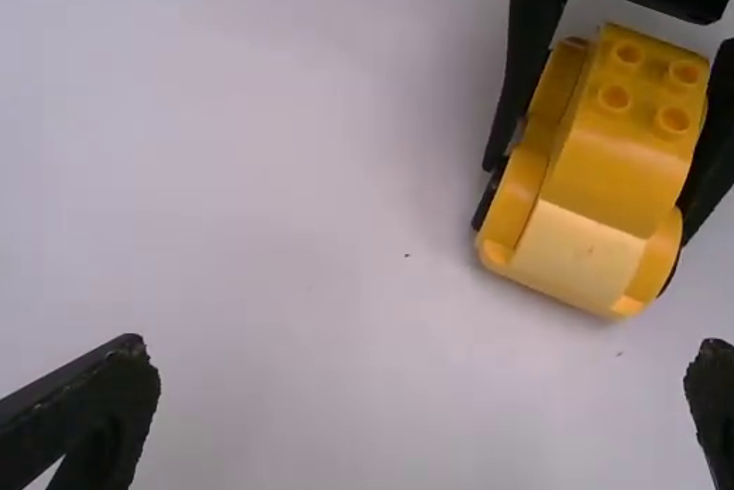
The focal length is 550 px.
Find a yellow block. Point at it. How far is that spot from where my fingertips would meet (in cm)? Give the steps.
Where the fingertips would meet: pixel (419, 369), depth ≈ 9.5 cm
Yellow block: pixel (582, 226), depth ≈ 15.6 cm
Forward = object depth - fingertip depth = 15.6 - 9.5 = 6.1 cm
Right of the fingertips ≈ 4.6 cm
Down from the fingertips ≈ -1.8 cm
Total distance = sqrt(forward^2 + right^2 + down^2) = sqrt(6.1^2 + 4.6^2 + (-1.8)^2) = 7.8 cm
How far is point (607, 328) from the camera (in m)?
0.18
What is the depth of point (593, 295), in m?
0.16
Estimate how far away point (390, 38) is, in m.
0.23
